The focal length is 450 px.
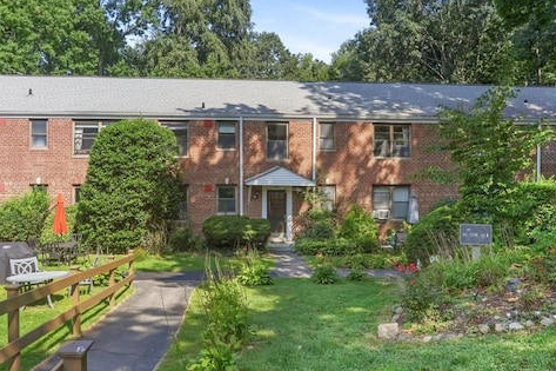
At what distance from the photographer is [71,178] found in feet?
60.7

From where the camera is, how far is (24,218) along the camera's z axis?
16.2 meters

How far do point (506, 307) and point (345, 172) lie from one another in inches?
535

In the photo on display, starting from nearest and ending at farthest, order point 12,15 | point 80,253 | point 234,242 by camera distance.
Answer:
point 80,253 < point 234,242 < point 12,15

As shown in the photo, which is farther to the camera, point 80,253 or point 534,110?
point 534,110

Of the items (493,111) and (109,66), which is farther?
(109,66)

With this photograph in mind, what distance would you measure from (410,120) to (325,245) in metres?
7.27

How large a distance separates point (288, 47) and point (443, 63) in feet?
74.8

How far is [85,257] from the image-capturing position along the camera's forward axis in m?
14.7

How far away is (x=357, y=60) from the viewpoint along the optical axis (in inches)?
1418

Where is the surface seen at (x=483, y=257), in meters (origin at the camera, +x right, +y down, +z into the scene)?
(3.60, 1.26, 8.01)

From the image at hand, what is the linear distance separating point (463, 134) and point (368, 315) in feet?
17.4

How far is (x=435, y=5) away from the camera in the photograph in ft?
107

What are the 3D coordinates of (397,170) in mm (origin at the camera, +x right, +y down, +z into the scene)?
(5222, -671, 19773)

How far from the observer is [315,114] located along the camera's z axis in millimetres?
19316

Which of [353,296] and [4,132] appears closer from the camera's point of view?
[353,296]

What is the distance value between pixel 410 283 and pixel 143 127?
11.9 metres

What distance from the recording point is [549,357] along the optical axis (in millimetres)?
4393

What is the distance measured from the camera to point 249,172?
62.6 ft

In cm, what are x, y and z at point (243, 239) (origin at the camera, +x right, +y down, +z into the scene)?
(-127, 200, 1656)

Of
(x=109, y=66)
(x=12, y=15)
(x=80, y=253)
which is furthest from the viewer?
(x=109, y=66)

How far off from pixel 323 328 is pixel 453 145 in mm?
6321

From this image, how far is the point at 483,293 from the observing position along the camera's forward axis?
6.77 metres
